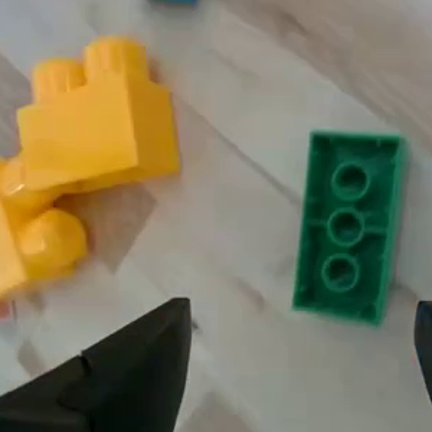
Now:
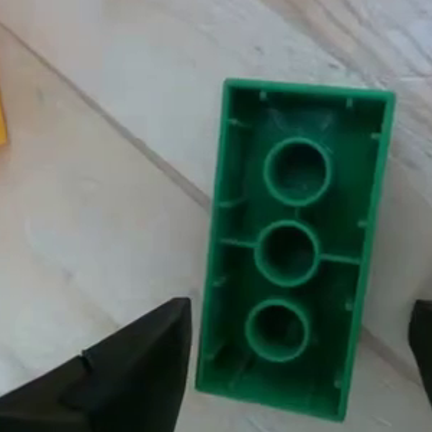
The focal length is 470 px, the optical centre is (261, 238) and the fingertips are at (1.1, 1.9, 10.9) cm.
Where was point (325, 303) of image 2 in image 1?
[367, 256]
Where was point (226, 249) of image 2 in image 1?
[310, 227]
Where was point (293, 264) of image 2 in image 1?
[349, 233]
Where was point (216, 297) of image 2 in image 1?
[304, 255]
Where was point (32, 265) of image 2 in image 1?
[191, 244]
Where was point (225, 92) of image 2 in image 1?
[310, 138]
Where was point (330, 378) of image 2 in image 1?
[370, 300]
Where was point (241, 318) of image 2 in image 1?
[319, 266]
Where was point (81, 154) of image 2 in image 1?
[223, 175]
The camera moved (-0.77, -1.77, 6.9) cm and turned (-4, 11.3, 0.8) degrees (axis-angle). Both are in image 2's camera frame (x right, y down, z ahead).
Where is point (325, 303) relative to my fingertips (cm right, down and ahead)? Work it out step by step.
Same point in image 1: (367, 256)
Lens distortion: small
With the camera's turn undone = (367, 256) rotated by (4, -11.3, -0.8) degrees = (273, 222)
Shift in y = 222 - 303 = -81 px
Pixels from centre = 222 - 238 = -16 px
Depth = (focal length * move down - pixels from centre * move ahead) / shift = (470 * (-1.77) - (-16) * 6.9) / (-81) = (-831.9 - (-110.4)) / (-81) = -721.5 / (-81) = 8.9 cm
Right of the camera = (x - centre x) * depth / focal length = (325 - 261) * 8.9 / 470 = 1.2 cm
Down from the camera = (y - centre y) * depth / focal length = (303 - 238) * 8.9 / 470 = 1.2 cm
From the fingertips = (right, down, depth) - fingertips = (1.2, 1.2, 8.9) - (1.1, 1.9, 10.9) = (0.1, -0.7, -2.0) cm
If I closed now, would that point be between the fingertips? maybe
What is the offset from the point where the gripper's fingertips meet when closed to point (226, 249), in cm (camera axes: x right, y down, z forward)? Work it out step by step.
Same point in image 1: (310, 227)
Lens distortion: small
With the camera's turn undone = (310, 227) rotated by (4, -11.3, -0.8) degrees = (217, 194)
Shift in y = 194 - 249 = -55 px
Pixels from centre = 194 - 238 = -44 px
Depth = (focal length * move down - pixels from centre * move ahead) / shift = (470 * (-1.77) - (-44) * 6.9) / (-55) = (-831.9 - (-303.6)) / (-55) = -528.3 / (-55) = 9.6 cm
Right of the camera = (x - centre x) * depth / focal length = (226 - 261) * 9.6 / 470 = -0.7 cm
Down from the camera = (y - centre y) * depth / focal length = (249 - 238) * 9.6 / 470 = 0.2 cm
From the fingertips = (right, down, depth) - fingertips = (-0.7, 0.2, 9.6) - (1.1, 1.9, 10.9) = (-1.8, -1.7, -1.3) cm
If I closed now, would that point be between the fingertips? no
